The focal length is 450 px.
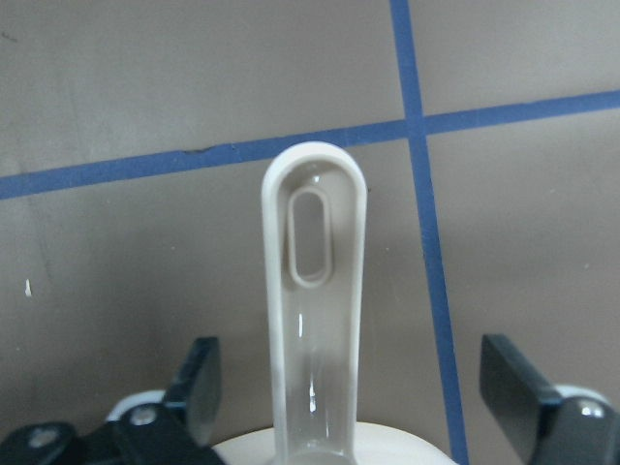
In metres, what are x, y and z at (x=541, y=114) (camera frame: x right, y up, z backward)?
(0.120, 0.063, -0.244)

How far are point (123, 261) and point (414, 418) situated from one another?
171mm

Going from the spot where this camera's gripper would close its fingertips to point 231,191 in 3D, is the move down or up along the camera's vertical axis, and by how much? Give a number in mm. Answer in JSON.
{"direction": "up", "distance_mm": 58}

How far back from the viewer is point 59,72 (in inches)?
8.22

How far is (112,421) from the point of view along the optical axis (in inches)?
3.79

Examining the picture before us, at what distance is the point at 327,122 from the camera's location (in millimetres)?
228

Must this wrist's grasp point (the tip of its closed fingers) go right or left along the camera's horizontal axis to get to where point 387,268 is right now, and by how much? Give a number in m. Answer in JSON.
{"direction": "right", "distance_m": 0.025}

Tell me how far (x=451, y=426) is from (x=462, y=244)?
10.0 centimetres

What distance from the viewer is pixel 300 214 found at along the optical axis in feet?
0.75

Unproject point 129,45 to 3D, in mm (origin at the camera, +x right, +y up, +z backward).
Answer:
(-89, 88, -212)

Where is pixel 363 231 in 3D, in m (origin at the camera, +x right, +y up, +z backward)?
(0.023, 0.000, -0.231)

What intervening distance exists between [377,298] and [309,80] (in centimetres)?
11.6

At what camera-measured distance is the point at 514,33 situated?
238 mm

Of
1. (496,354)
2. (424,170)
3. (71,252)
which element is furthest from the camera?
(424,170)

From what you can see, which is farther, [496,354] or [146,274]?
[146,274]

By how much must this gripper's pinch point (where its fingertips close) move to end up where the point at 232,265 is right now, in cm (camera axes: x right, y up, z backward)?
(-5.4, 2.1, -6.7)

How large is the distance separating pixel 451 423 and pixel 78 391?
19.3cm

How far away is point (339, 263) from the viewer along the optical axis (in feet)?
0.76

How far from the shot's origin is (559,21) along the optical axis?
9.51 inches

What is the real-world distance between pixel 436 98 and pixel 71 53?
0.584 ft

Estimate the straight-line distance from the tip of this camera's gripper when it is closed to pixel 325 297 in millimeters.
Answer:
73

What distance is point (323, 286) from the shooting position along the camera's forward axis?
0.23 metres

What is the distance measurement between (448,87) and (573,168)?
3.29 inches

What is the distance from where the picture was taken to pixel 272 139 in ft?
0.74

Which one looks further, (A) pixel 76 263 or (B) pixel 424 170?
(B) pixel 424 170

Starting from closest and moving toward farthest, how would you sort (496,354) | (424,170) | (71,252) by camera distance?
(496,354) → (71,252) → (424,170)

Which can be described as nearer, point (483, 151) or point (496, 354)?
point (496, 354)
